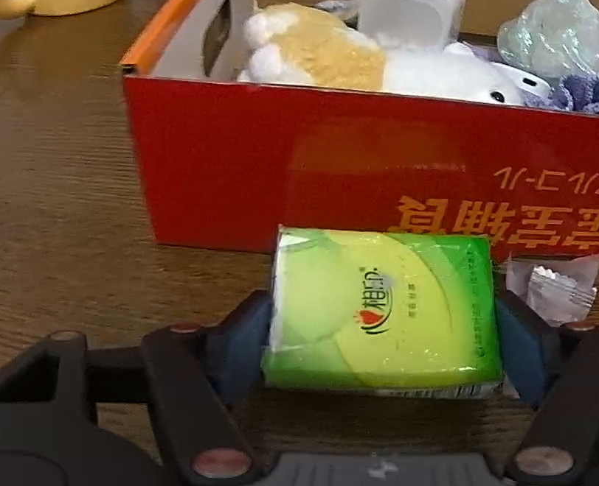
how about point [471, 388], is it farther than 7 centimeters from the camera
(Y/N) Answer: Y.
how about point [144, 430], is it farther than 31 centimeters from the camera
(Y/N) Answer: N.
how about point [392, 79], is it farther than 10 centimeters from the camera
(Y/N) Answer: Y.
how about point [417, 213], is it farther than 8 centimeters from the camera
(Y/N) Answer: Y.
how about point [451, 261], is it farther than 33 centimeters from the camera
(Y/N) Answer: N.
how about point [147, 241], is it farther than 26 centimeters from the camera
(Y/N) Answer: N.
